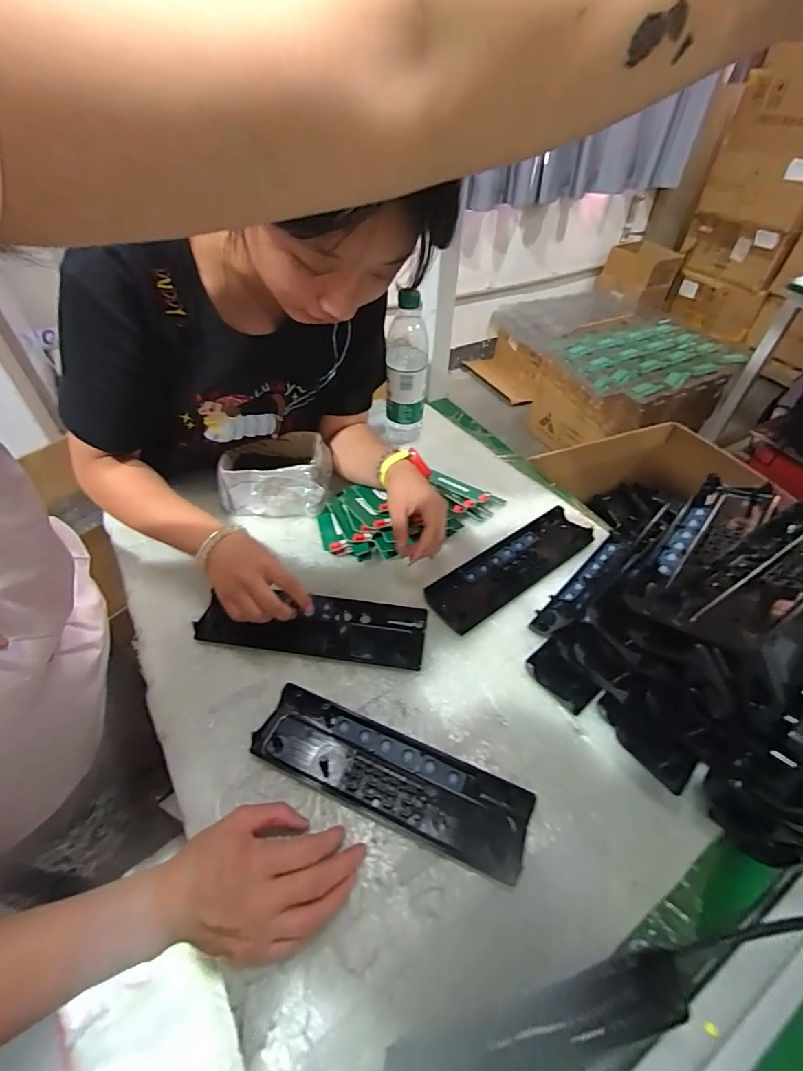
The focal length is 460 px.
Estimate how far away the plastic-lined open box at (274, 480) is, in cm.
63.8
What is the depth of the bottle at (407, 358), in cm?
71.3
